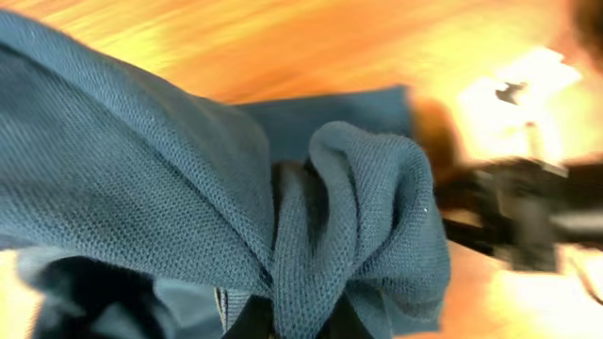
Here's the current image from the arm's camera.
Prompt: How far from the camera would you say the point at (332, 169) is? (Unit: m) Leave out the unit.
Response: 0.094

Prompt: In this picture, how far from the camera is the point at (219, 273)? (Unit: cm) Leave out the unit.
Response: 7.6

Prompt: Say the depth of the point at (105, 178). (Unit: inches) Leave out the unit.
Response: 3.0

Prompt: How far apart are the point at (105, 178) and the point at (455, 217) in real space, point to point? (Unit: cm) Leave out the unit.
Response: 24.3

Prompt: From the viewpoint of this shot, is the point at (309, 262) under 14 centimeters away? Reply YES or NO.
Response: YES

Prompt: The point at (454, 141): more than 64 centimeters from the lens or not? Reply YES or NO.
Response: NO

